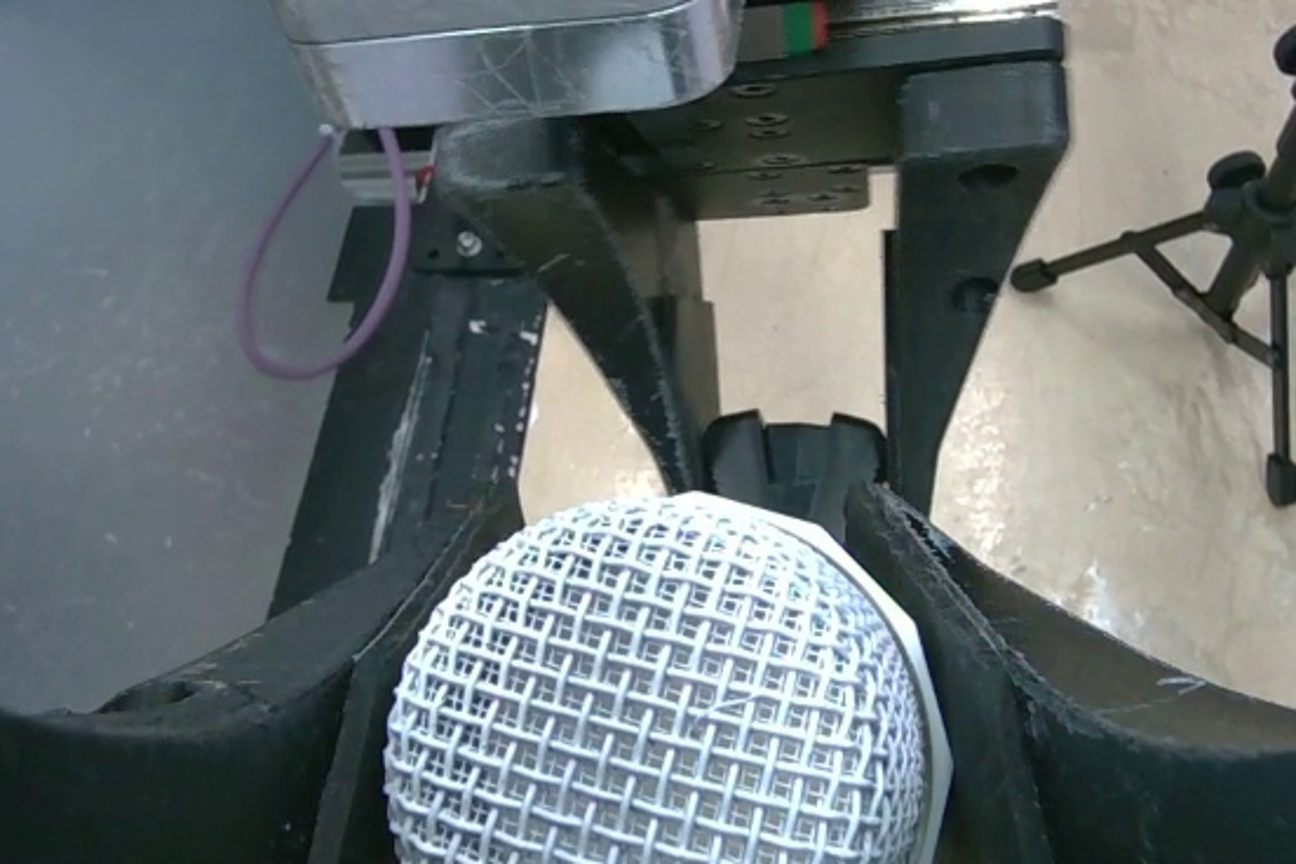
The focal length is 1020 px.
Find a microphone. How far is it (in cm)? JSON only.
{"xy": [672, 761], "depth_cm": 8.0}
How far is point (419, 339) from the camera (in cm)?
55.0
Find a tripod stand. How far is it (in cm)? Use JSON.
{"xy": [1259, 210], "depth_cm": 39.5}
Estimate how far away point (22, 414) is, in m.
0.570
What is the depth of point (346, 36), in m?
0.091
